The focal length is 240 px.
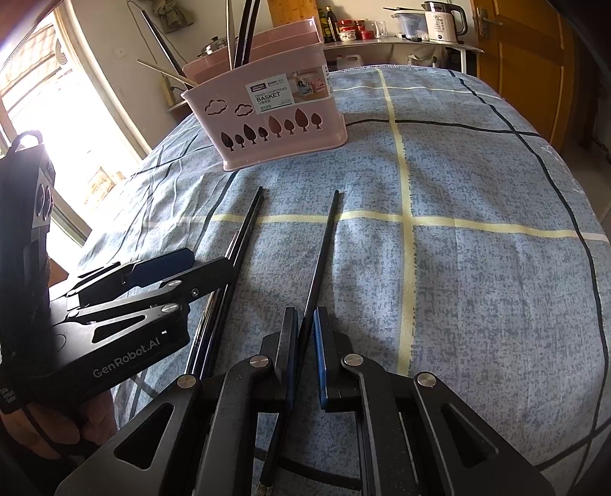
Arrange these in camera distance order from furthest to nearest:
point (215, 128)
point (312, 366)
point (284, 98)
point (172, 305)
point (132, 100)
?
point (132, 100) → point (215, 128) → point (284, 98) → point (312, 366) → point (172, 305)

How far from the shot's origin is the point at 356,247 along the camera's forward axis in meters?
0.143

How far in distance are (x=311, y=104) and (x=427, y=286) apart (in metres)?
0.184

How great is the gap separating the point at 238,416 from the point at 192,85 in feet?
0.909

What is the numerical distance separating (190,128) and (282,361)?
0.565 m

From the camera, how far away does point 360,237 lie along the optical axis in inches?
5.75

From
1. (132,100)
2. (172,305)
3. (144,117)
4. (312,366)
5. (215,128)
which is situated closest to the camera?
(172,305)

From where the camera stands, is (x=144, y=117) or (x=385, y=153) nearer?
(x=385, y=153)

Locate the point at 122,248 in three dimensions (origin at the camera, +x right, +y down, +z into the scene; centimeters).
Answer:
(-23.5, -1.0, 23.8)

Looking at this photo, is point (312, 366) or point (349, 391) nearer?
point (349, 391)

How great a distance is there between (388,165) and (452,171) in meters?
0.055

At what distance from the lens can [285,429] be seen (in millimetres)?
95

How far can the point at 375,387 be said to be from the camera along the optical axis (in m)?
0.063

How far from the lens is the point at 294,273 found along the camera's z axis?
14.7cm

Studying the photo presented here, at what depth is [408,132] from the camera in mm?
200

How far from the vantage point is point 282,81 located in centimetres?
16.7

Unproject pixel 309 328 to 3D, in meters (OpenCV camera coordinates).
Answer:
(0.003, 0.039, 0.124)

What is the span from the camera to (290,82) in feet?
0.551

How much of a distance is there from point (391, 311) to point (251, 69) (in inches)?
8.60

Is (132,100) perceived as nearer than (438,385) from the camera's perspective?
No

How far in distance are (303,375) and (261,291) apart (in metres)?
0.059

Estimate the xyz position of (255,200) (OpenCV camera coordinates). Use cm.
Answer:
(-4.3, -4.9, 20.1)

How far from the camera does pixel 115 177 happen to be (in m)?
2.750
